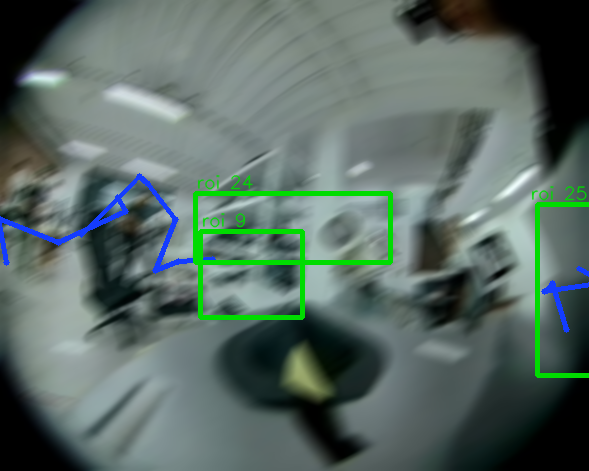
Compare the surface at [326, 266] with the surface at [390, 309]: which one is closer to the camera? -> surface at [326, 266]
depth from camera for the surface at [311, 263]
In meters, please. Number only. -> 1.16
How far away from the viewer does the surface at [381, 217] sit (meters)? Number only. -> 5.87
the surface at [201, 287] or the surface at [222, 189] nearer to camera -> surface at [222, 189]
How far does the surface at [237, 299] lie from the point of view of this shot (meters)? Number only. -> 1.04
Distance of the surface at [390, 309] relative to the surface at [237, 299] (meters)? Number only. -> 2.35
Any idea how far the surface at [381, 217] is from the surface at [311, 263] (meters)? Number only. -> 6.20
